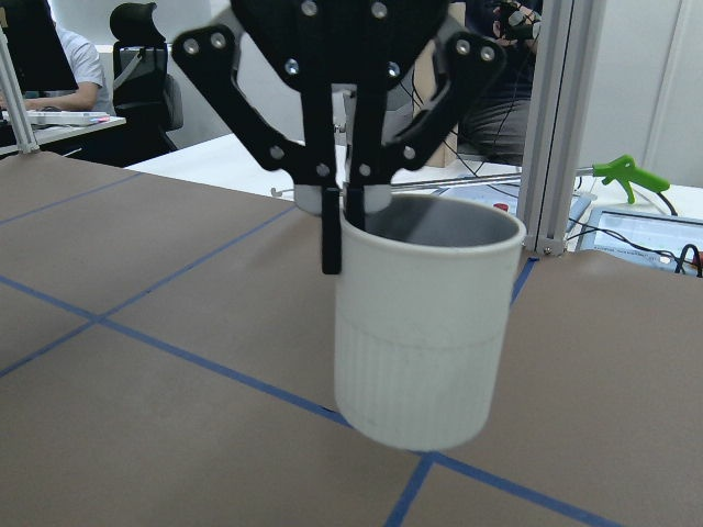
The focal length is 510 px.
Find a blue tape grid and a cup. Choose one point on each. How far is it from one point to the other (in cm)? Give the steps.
Blue tape grid: pixel (213, 367), depth ≈ 49.0 cm
Cup: pixel (425, 279), depth ≈ 20.5 cm
Gap across the image ≈ 18.9 cm
Depth gap = 49.0 - 20.5 = 28.5 cm
Distance = √(gap across the image² + depth gap²) = √(18.9² + 28.5²) = 34.2 cm
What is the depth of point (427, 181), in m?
1.141
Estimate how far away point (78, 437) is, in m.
0.413
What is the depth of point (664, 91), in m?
2.129
